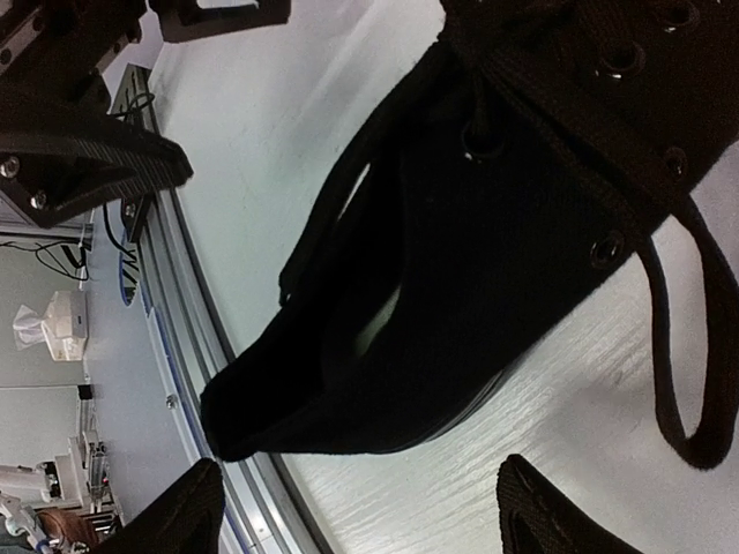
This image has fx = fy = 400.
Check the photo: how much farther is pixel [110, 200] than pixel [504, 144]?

Behind pixel [504, 144], at a greater camera distance, sits pixel [110, 200], by 0.053 m.

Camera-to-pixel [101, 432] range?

Pixel [101, 432] lies at roughly 0.560 m from the camera.

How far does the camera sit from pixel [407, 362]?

Pixel [407, 362] appears at a camera distance of 0.077 m.

